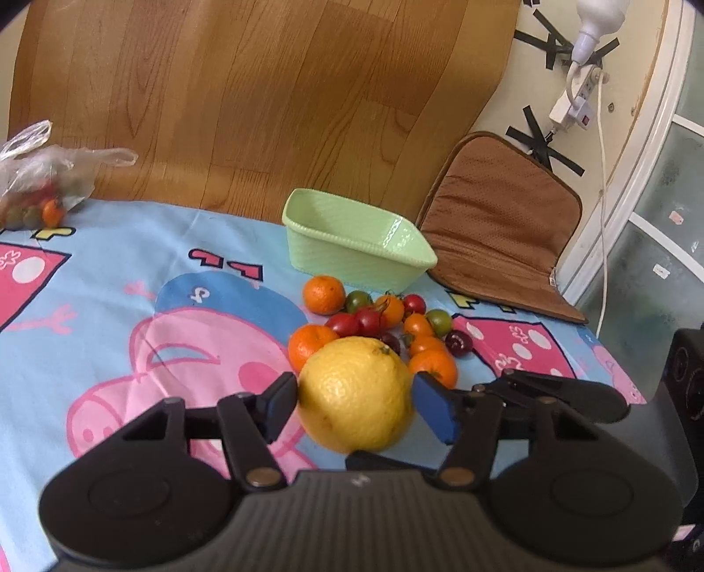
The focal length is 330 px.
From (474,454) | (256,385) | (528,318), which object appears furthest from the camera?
(528,318)

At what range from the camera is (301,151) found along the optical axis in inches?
16.36

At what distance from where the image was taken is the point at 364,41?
315 mm

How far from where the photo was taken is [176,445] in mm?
63

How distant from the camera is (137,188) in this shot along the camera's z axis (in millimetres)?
352

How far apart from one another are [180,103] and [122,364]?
34.8 centimetres

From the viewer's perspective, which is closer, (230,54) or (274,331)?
(274,331)

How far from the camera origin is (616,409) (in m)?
0.13

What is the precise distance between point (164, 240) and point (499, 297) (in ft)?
1.40

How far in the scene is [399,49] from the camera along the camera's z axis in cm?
32.7

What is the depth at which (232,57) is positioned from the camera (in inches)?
11.85

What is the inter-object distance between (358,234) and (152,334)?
12.56 inches

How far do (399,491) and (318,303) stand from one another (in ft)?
0.74

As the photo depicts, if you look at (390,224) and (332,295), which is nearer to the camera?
(332,295)

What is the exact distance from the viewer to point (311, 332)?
0.22 metres

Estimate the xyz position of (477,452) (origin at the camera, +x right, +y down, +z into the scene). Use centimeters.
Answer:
(2.7, 3.4, 6.7)

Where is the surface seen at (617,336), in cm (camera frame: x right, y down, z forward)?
(56.3, 7.6, 55.1)

